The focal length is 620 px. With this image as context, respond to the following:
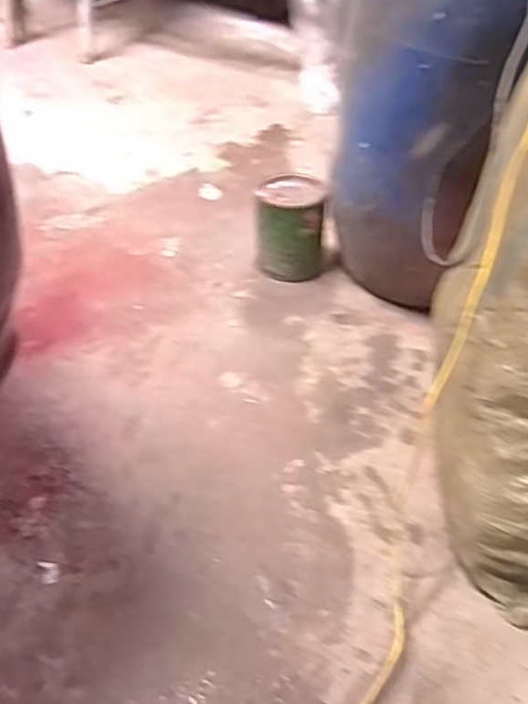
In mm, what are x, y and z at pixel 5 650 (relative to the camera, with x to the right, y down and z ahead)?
(-343, 397, 824)

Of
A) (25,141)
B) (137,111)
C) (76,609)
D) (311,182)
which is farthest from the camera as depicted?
(137,111)

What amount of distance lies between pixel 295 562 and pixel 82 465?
0.394 m

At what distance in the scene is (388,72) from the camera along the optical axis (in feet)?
3.361

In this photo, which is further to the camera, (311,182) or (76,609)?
(311,182)

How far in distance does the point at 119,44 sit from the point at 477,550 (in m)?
2.143

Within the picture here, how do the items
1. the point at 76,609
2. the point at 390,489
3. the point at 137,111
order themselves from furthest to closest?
the point at 137,111 > the point at 390,489 > the point at 76,609

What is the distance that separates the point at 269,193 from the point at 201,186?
42.8 centimetres

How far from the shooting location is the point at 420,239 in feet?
3.751

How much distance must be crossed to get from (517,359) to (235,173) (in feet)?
3.765

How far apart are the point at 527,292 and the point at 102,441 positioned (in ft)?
2.398

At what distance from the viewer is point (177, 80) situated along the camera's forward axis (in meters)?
2.169

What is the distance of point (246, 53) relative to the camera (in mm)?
2378

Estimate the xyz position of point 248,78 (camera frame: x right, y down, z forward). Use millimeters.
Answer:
(-54, -943, 2189)

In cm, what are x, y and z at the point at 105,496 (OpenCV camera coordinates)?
(-25.7, 23.7, 101.2)

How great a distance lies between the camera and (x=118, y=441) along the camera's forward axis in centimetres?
110.8

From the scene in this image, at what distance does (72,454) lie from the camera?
108.1 centimetres

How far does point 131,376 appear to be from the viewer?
48.42 inches

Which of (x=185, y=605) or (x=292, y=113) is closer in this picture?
(x=185, y=605)

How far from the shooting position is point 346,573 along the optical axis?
945 mm

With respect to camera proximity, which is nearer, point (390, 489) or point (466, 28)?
point (466, 28)

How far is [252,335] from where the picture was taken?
51.95 inches

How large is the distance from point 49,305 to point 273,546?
72.3cm
